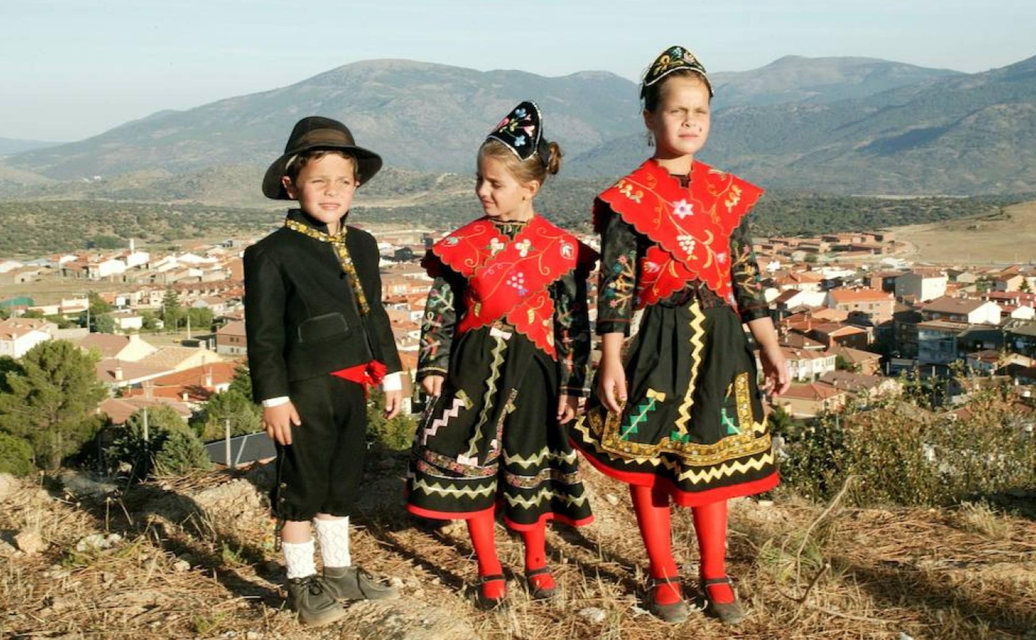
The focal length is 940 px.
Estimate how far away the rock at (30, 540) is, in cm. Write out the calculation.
Endpoints: (24, 529), (36, 554)
True span: about 11.8 cm
Apparent span = sqrt((36 - 24)^2 + (554 - 529)^2) = 28 px
Depth = focal length * true span / apparent span = 940 * 11.8 / 28 = 396.1 cm
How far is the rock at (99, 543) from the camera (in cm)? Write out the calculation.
Endpoints: (76, 544), (122, 540)
True span: about 19.8 cm
Apparent span = sqrt((122 - 76)^2 + (544 - 540)^2) = 46 px
Depth = focal length * true span / apparent span = 940 * 19.8 / 46 = 404.6 cm
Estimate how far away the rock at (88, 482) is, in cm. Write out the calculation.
Endpoints: (57, 479), (117, 489)
True span: about 33.5 cm
Apparent span = sqrt((117 - 57)^2 + (489 - 479)^2) = 61 px
Depth = focal length * true span / apparent span = 940 * 33.5 / 61 = 516.2 cm
